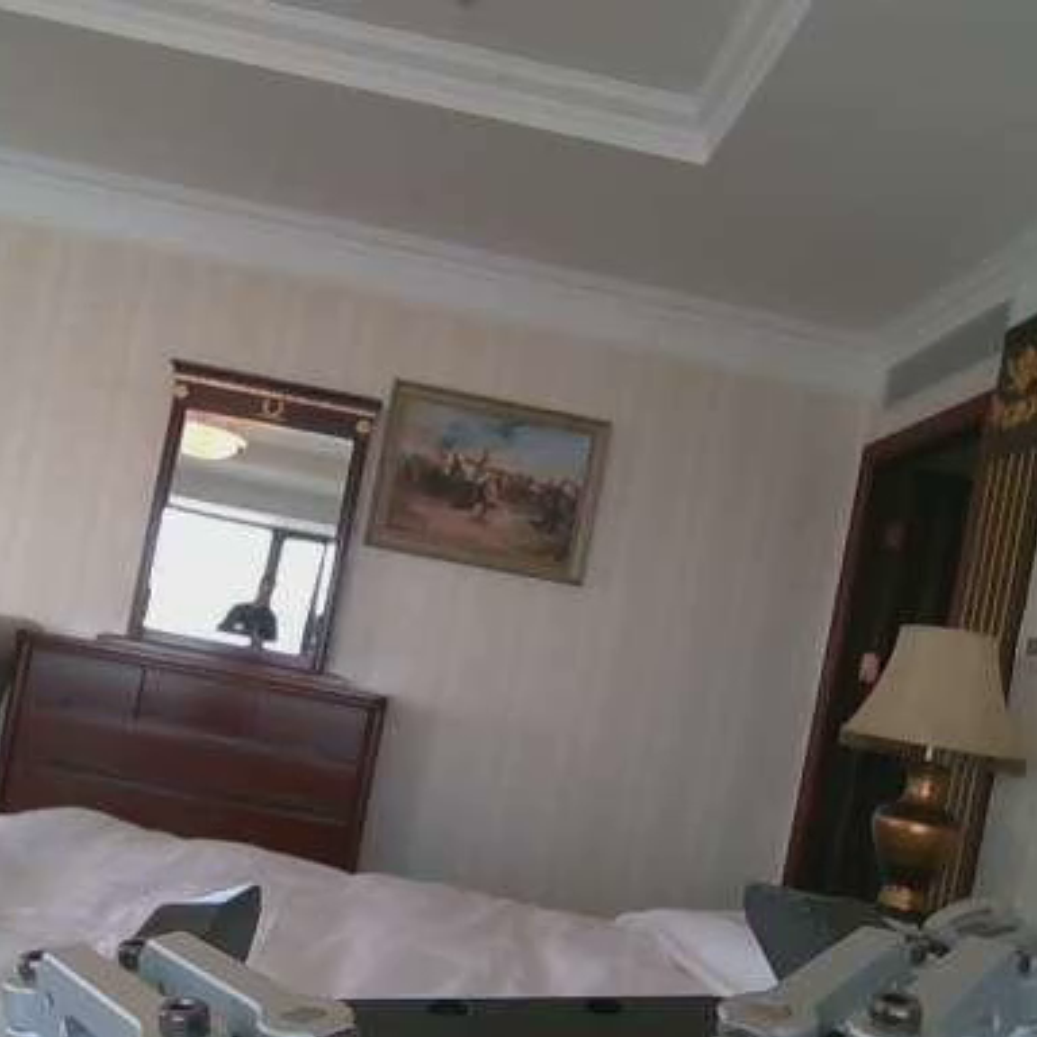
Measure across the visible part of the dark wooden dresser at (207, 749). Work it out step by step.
Real size ≈ 109.5 cm
Edge pixels: (5, 716), (370, 777)
Size in the image = √((370 - 5)² + (777 - 716)²) = 370 px
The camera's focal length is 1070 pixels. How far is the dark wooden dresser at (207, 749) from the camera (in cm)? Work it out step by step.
Distance from the camera = focal length × real size / size in the image = 1070 × 109.5 / 370 = 316.7 cm
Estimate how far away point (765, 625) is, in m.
3.76
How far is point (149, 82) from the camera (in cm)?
290.6
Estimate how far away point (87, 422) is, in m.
3.58
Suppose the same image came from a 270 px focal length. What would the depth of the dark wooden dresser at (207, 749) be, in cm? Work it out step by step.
Distance from the camera = focal length × real size / size in the image = 270 × 109.5 / 370 = 79.9 cm
